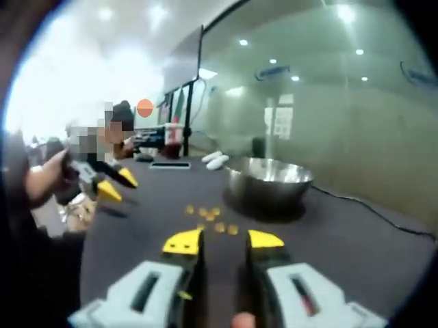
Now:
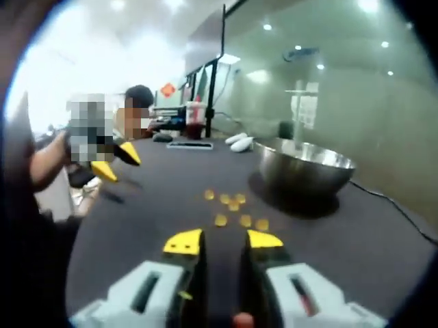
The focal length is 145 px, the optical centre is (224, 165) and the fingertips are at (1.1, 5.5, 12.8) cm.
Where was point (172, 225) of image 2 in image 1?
[161, 235]
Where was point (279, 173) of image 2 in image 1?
[245, 190]
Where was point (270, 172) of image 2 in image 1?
[238, 189]
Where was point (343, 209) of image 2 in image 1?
[310, 213]
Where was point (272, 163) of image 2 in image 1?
[238, 183]
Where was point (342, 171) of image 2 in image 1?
[299, 185]
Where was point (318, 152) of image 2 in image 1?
[281, 168]
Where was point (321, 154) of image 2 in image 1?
[284, 170]
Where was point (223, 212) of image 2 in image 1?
[201, 222]
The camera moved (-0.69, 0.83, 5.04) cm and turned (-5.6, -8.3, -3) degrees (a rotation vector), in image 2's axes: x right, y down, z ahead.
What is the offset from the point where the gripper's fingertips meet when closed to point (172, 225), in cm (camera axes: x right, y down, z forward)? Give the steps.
In image 1: (161, 235)
Lens distortion: too large to triangulate
Depth by eye ≈ 15.4 cm
Right of the camera ≈ -6.3 cm
Down from the camera ≈ 7.1 cm
From the fingertips = (right, down, depth) - fingertips = (-6.3, 7.1, 15.4) - (1.1, 5.5, 12.8) = (-7.4, 1.6, 2.6) cm
Would the fingertips close on that exact spot? no
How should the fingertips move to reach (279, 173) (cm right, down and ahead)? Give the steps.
In image 1: (245, 190)
Lens distortion: too large to triangulate
Depth by eye ≈ 18.7 cm
Right of the camera ≈ 7.5 cm
Down from the camera ≈ 1.0 cm
From the fingertips = (right, down, depth) - fingertips = (7.5, 1.0, 18.7) - (1.1, 5.5, 12.8) = (6.4, -4.5, 5.9) cm
Would the fingertips close on that exact spot? no
